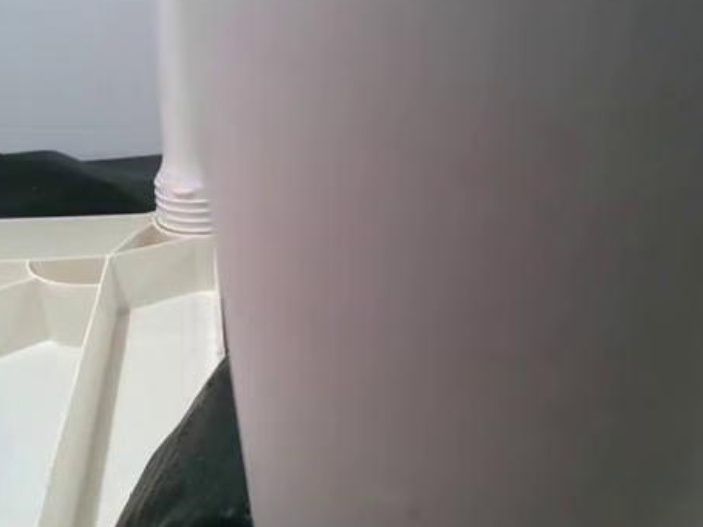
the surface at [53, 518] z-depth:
18.5 cm
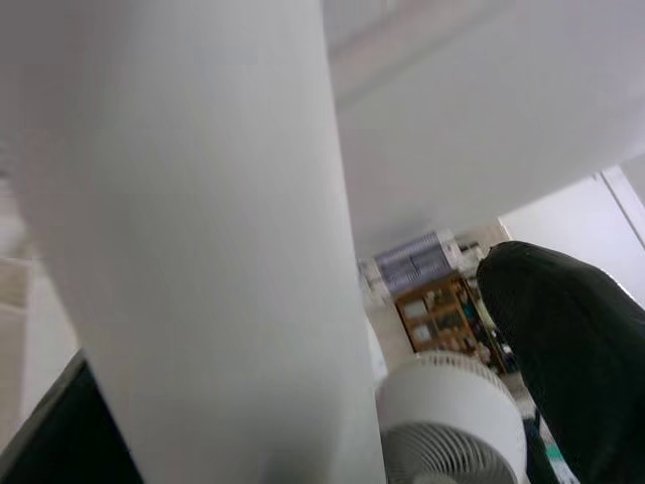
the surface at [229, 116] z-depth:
5.4 cm
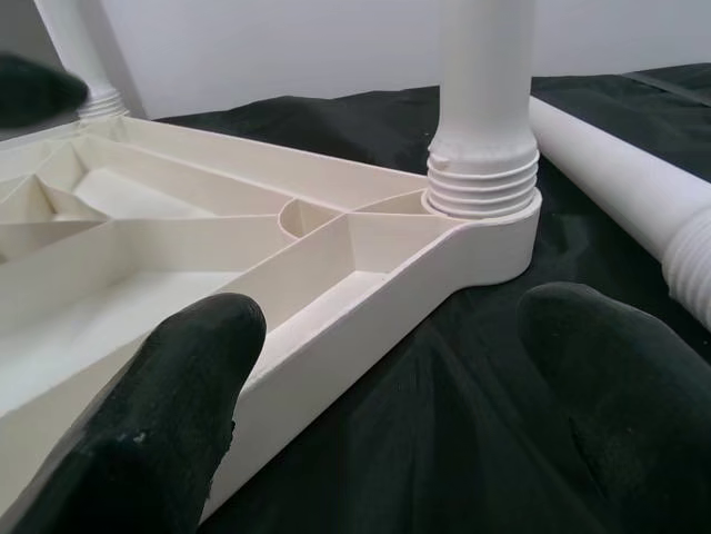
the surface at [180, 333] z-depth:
7.4 cm
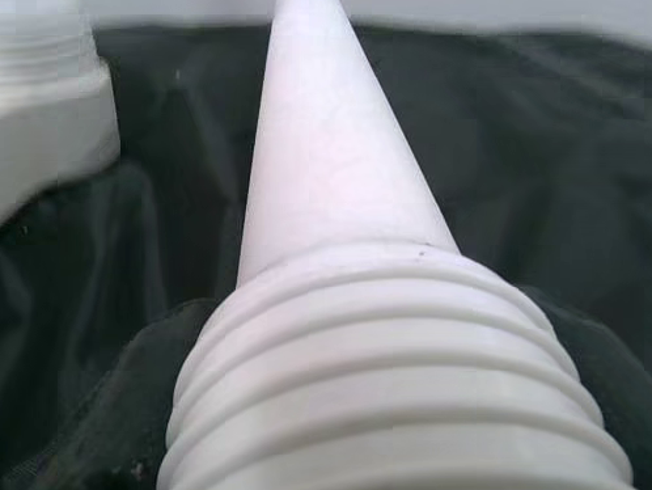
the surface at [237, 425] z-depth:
5.9 cm
